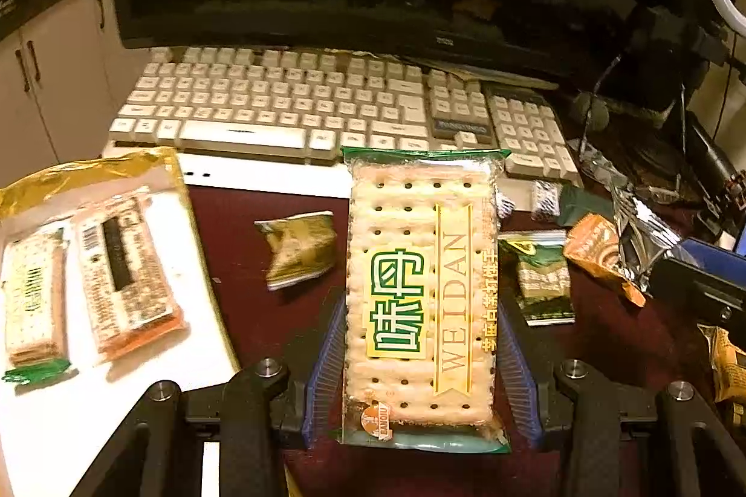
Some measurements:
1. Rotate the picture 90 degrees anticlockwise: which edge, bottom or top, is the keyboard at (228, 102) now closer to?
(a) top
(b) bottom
(b)
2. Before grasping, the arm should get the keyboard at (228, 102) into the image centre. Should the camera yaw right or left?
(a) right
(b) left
(b)
